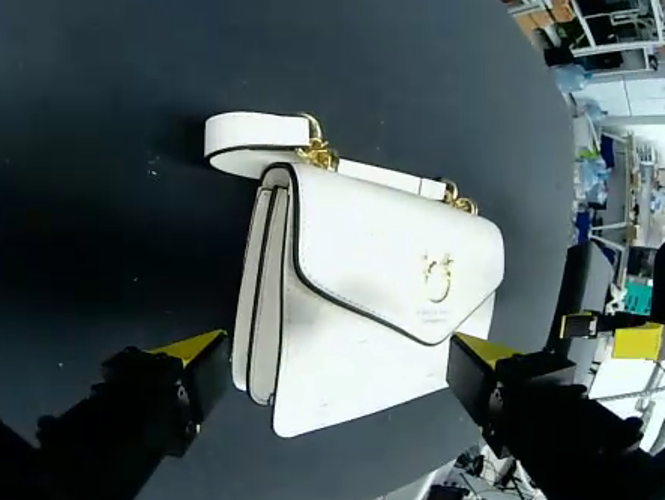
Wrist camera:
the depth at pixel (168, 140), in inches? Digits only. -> 5.7
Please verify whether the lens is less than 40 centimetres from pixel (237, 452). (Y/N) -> Y
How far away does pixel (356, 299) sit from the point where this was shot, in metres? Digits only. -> 0.153
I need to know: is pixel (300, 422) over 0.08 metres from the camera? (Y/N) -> Y
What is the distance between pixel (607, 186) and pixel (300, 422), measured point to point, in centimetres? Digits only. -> 441.1
